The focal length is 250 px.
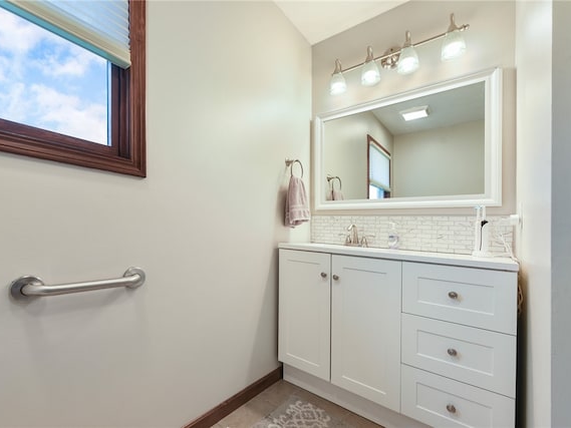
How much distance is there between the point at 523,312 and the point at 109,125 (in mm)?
1861

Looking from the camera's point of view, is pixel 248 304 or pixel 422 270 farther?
pixel 248 304

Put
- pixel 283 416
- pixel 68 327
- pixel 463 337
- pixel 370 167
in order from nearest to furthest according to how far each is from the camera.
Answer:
pixel 68 327, pixel 463 337, pixel 283 416, pixel 370 167

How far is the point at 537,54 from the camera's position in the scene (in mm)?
794

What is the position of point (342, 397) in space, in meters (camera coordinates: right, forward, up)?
(0.33, 1.50, -1.08)

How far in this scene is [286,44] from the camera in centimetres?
185

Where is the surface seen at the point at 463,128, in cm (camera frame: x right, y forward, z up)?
(105, 153, 50)

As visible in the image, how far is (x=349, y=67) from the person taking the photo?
1.93 meters

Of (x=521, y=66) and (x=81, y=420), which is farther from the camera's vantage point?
(x=521, y=66)

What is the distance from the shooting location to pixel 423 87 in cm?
163

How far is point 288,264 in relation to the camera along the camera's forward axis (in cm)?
166

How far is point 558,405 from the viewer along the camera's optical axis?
58cm

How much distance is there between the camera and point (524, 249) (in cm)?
107

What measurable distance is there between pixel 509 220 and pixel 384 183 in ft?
2.26

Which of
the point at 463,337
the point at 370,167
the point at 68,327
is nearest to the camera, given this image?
the point at 68,327

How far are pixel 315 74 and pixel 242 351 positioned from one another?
83.9 inches

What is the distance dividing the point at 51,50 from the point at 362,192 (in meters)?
1.75

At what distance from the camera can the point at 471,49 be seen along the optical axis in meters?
1.51

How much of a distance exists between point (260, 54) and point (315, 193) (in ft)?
3.43

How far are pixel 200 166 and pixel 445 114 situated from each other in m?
1.50

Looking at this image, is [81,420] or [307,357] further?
[307,357]

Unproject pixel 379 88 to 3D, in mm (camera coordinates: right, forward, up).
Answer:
(662, 1803, 885)

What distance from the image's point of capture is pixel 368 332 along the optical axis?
53.0 inches
